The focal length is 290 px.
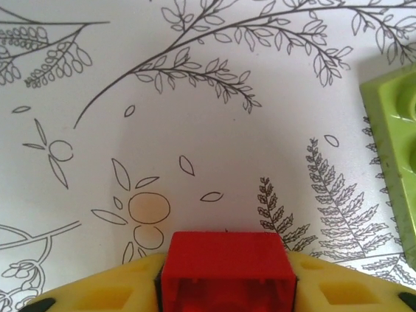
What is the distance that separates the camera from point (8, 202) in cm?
9.0

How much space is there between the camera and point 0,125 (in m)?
0.083

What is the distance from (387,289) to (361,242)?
0.030 m

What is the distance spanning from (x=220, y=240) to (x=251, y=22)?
2.39 inches

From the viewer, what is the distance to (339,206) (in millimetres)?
87

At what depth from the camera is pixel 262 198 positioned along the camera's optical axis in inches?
3.43

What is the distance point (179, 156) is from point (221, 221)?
0.024 m

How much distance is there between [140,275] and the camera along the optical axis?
0.074 m

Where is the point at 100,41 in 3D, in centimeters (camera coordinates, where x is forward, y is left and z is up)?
(7.7, 2.8, 3.0)

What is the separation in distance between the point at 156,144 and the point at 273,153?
3.4 centimetres

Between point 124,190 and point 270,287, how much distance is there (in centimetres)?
5.0

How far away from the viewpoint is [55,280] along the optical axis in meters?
0.097

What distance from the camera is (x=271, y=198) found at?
0.285 ft

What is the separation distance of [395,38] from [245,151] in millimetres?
50

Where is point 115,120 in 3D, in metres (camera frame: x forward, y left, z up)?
(0.082, 0.026, 0.010)

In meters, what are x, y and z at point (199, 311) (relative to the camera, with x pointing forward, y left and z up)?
(0.072, 0.002, -0.040)

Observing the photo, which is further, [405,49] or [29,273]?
[29,273]

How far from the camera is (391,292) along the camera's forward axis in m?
0.061

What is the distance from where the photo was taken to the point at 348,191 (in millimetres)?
86
